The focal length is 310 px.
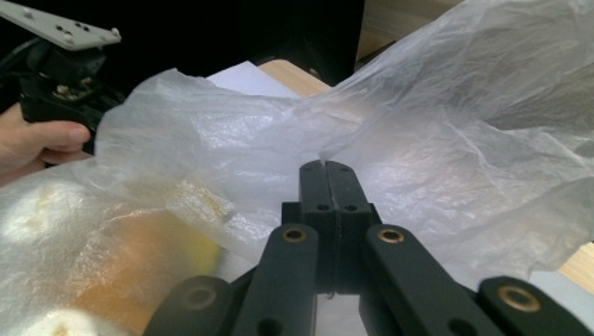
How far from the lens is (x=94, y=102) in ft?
0.971

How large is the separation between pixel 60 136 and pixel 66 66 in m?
0.062

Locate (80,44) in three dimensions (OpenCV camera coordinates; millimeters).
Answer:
(-183, -105, 256)

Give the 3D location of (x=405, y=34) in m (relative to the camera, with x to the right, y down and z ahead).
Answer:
(0.519, -0.634, 1.441)

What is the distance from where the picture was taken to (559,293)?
239 mm

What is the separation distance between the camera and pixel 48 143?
0.904 ft

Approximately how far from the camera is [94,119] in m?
0.282

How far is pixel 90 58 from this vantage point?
27.5 cm

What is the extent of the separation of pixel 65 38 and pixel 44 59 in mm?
32

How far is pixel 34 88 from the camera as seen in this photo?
266 mm

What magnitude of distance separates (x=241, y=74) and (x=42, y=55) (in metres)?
0.288

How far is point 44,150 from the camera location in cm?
30.1

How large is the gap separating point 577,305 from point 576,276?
34 mm

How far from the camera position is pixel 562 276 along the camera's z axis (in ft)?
0.817

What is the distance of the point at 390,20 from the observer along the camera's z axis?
146.8 centimetres

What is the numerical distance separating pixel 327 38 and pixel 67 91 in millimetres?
1325

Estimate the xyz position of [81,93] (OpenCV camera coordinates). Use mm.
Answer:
(-202, -70, 285)
